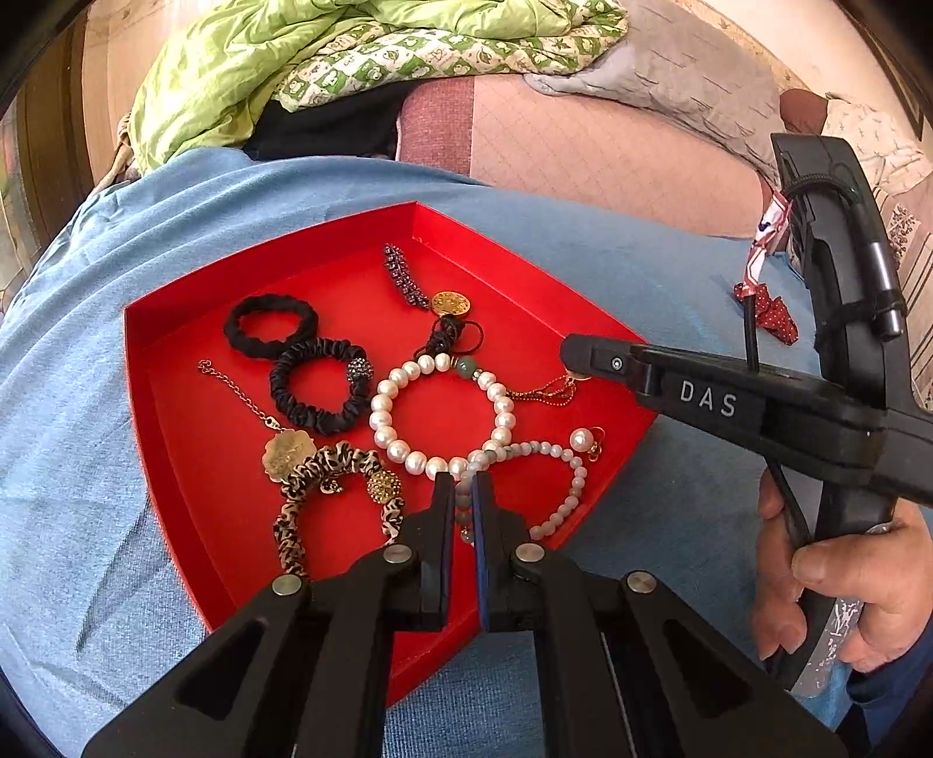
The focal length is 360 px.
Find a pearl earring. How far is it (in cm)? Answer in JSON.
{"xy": [583, 439], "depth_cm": 16.3}
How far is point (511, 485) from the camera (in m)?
0.152
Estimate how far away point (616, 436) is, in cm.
17.5
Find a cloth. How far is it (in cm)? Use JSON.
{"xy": [642, 263], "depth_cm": 33.8}
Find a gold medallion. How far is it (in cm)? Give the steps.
Location: (451, 304)
Endpoints: (430, 303), (470, 303)
Size in the image = 470 − 430 = 40 px
Physical size ≈ 2.6 cm
Depth = focal length × physical size ÷ size in the image = 360 × 2.6 ÷ 40 = 23.4 cm
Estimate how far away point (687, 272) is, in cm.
35.2
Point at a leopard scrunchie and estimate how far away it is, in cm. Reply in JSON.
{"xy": [297, 499], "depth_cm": 12.1}
